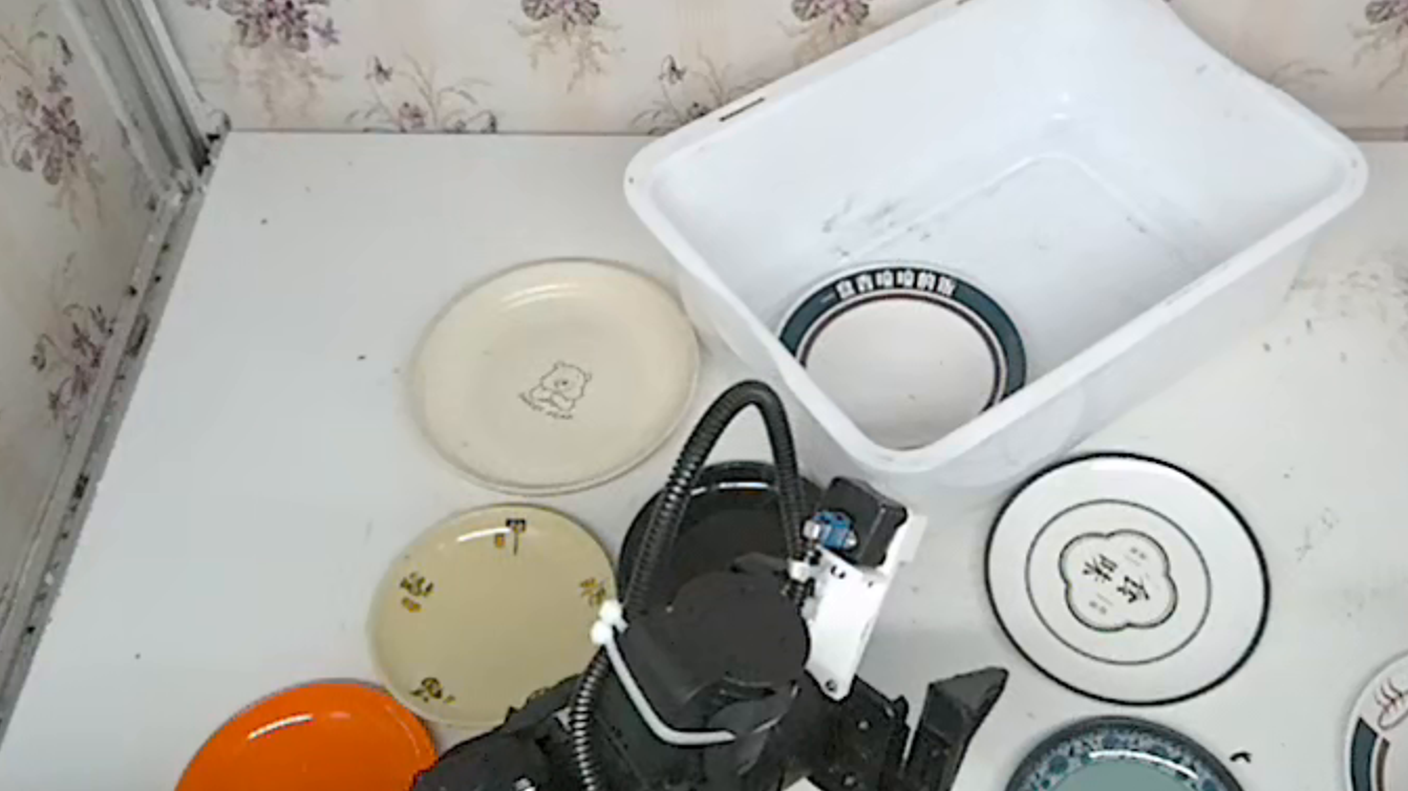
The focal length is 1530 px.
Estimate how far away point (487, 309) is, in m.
1.108
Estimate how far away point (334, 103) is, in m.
1.243
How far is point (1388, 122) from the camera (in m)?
1.286
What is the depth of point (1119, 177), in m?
1.210
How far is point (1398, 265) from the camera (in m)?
1.174
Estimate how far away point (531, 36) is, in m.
1.219
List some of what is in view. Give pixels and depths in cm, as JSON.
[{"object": "aluminium frame post", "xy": [194, 126], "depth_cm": 124.1}]
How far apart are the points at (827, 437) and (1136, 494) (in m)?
0.238
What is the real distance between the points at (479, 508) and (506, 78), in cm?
38.7
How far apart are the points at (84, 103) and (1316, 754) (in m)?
0.979
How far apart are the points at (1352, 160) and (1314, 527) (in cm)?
24.7
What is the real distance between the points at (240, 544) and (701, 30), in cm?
51.2
